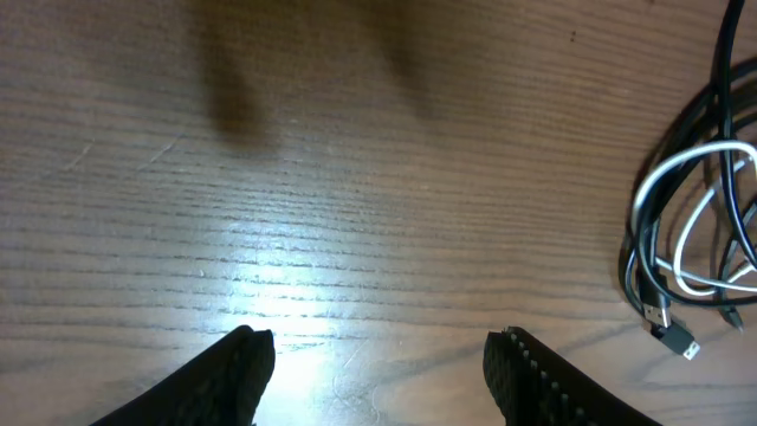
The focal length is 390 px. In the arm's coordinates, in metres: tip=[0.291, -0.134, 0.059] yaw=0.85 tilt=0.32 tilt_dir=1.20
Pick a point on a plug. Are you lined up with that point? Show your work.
Plug: pixel (674, 336)
Where the gripper would land: (328, 238)
Gap right in the image ~ 0.213 m
Gap up in the image ~ -0.088 m
Image right, in the arm's axes = (cos(yaw), sin(yaw)) = (cos(0.85), sin(0.85)) = (0.660, 0.751)
Image up, in the arm's axes = (-sin(yaw), cos(yaw)) = (-0.751, 0.660)
Move = gap right * image right + gap up * image up = 0.213 * (0.660, 0.751) + (-0.088) * (-0.751, 0.660) = (0.207, 0.102) m
Goal = tip + move = (0.291, -0.134) + (0.207, 0.102) = (0.498, -0.032) m
Length of the move = sqrt(0.207**2 + 0.102**2) = 0.231 m
Lined up (within 0.02 m)? 0.231 >= 0.02, so no
